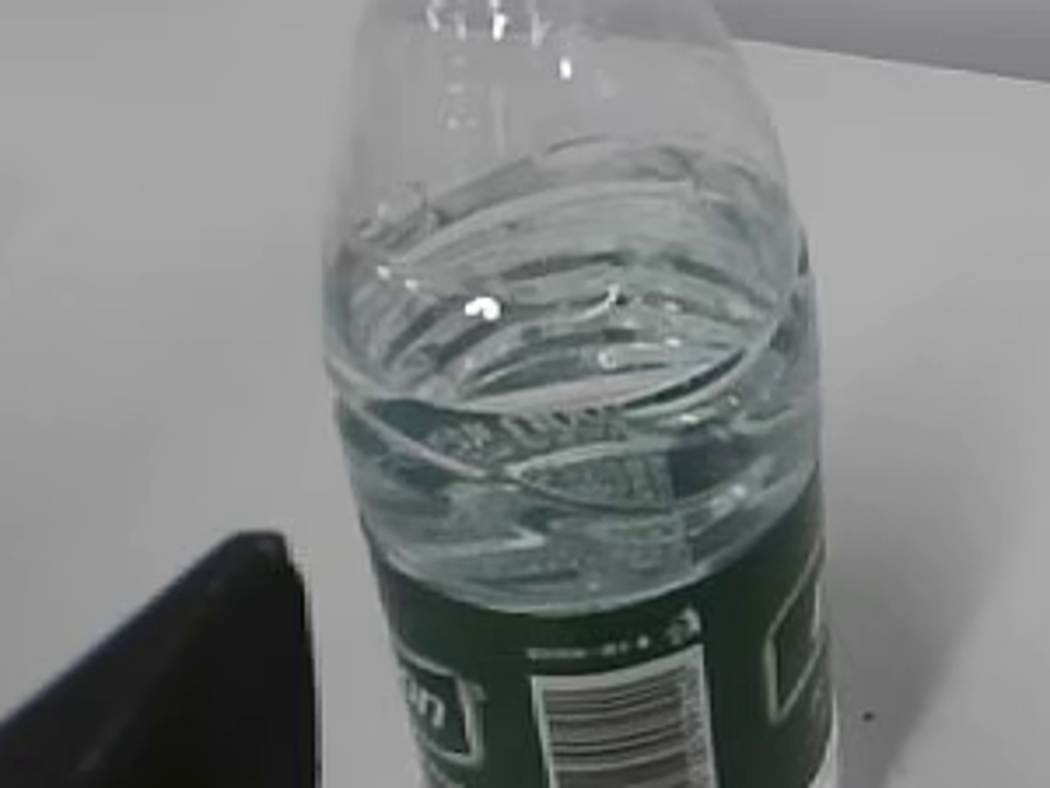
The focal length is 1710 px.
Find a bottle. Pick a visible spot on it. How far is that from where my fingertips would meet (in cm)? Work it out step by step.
Where the fingertips would meet: pixel (761, 618), depth ≈ 12.1 cm
Bottle: pixel (582, 394), depth ≈ 19.6 cm
Ahead = object depth - fingertip depth = 19.6 - 12.1 = 7.5 cm
Right of the fingertips ≈ -2.1 cm
Down from the fingertips ≈ -1.0 cm
Straight-line distance = sqrt(ahead^2 + right^2 + down^2) = sqrt(7.5^2 + (-2.1)^2 + (-1.0)^2) = 7.9 cm
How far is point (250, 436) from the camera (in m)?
0.365
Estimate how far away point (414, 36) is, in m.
0.188
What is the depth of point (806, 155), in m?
0.455
